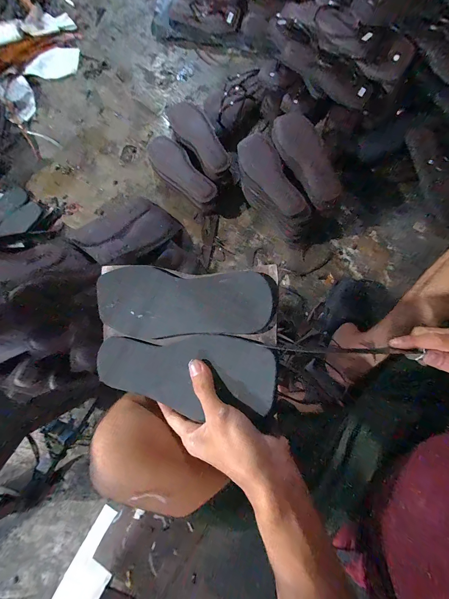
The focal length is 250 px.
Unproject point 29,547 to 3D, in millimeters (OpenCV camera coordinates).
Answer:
(-429, 545, 557)

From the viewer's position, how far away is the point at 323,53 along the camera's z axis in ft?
2.068

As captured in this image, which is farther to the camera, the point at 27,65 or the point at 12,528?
the point at 27,65

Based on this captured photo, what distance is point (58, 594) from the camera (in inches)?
21.26

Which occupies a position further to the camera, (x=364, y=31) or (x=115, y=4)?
(x=115, y=4)

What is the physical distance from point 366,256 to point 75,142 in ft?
3.033

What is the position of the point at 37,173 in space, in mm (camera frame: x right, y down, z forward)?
(-560, -380, 763)

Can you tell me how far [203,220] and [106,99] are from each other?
0.565m

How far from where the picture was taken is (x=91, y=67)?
853 millimetres

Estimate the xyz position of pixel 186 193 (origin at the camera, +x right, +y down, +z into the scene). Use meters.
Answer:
(-0.104, -0.286, 0.688)

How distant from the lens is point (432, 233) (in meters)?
0.649

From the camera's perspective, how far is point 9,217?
0.724 metres

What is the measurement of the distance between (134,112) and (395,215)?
0.840 m

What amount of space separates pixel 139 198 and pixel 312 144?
1.553 feet

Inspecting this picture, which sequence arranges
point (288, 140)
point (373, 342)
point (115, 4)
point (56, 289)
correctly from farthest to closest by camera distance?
point (115, 4), point (288, 140), point (56, 289), point (373, 342)

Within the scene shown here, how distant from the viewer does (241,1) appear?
2.521ft

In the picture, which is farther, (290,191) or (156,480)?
(290,191)

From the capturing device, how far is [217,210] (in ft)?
2.252

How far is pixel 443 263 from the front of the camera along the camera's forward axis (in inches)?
16.68

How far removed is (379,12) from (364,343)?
2.410ft

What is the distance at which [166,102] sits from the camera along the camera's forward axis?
0.790 m

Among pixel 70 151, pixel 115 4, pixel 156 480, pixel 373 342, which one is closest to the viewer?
pixel 156 480

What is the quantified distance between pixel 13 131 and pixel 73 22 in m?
0.472
